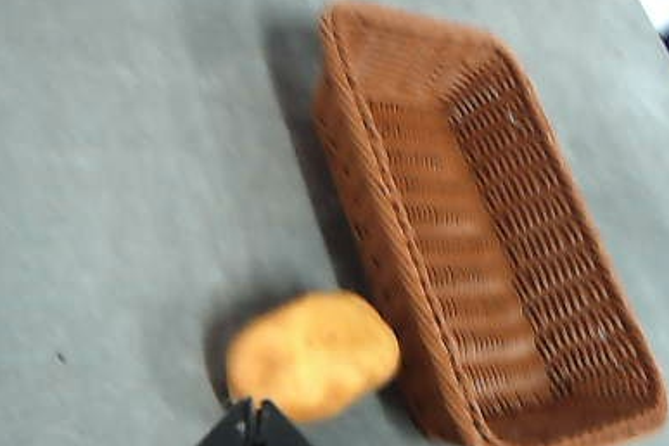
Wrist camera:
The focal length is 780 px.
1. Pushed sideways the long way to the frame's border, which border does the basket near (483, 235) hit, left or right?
left
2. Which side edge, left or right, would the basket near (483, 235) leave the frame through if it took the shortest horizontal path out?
right
